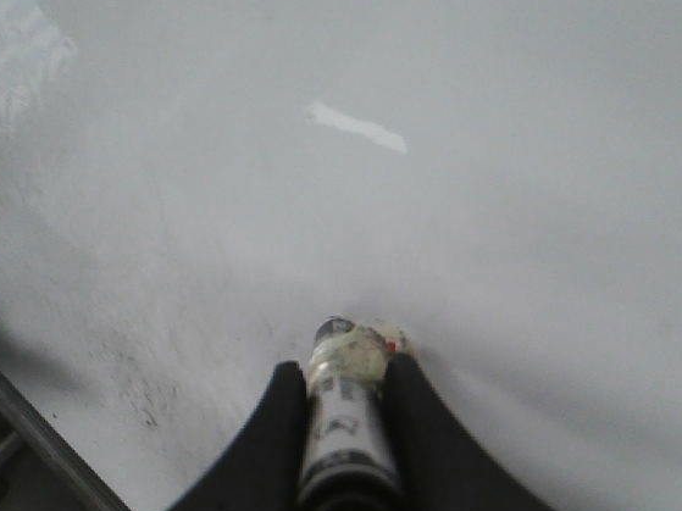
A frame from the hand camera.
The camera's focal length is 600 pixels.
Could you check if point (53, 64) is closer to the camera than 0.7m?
yes
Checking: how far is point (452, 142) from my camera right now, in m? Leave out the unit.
0.185
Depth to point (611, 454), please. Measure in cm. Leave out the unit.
17.1
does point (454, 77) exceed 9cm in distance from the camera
yes
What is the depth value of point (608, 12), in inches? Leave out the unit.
6.2
